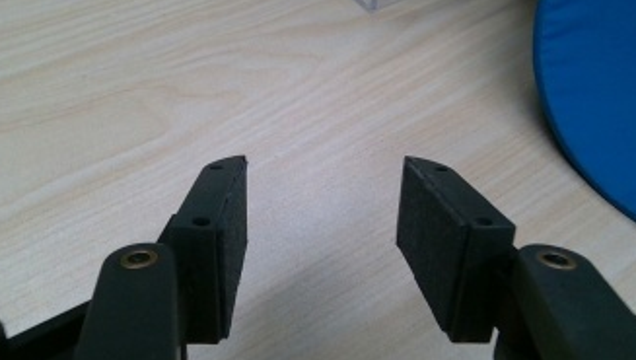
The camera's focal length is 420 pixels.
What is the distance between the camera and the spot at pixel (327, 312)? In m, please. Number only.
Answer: 0.123
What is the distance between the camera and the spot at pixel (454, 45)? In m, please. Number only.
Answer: 0.191
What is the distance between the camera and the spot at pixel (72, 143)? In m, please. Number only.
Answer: 0.150
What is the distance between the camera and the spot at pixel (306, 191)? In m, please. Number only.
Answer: 0.145
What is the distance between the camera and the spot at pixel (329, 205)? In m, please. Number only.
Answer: 0.143
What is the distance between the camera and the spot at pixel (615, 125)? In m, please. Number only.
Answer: 0.156
